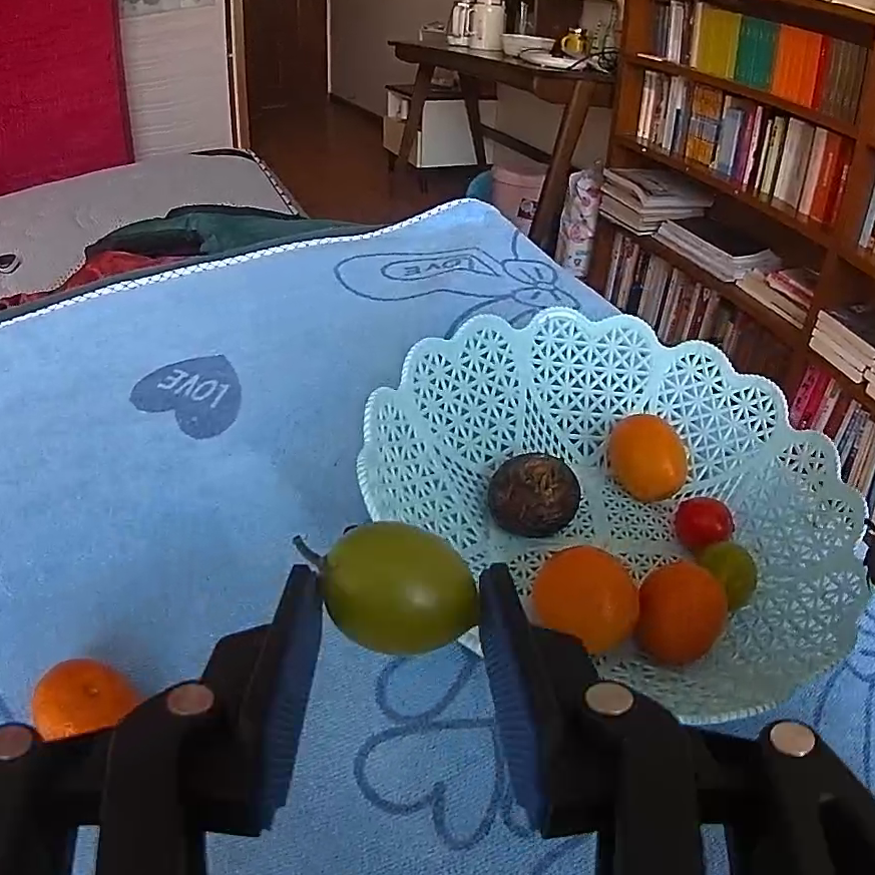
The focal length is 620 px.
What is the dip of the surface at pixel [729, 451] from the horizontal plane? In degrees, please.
43 deg
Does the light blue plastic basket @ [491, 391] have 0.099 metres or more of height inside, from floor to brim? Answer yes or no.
no
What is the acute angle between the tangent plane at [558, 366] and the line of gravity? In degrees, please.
37 deg
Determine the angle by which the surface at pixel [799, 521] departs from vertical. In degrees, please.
43 deg
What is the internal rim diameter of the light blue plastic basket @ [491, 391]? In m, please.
0.205 metres
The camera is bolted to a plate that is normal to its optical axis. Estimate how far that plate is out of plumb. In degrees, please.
43 deg
